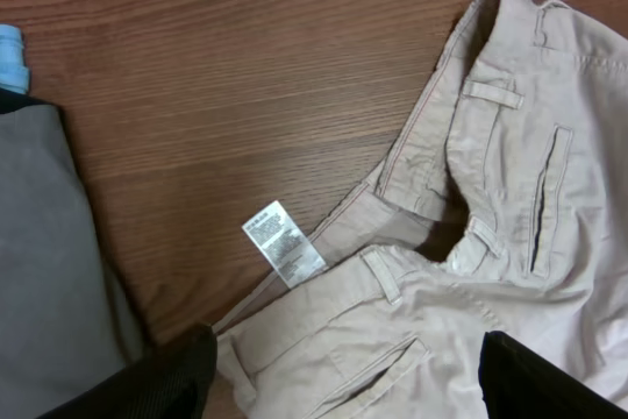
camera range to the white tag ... 12.6 in
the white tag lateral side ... Left
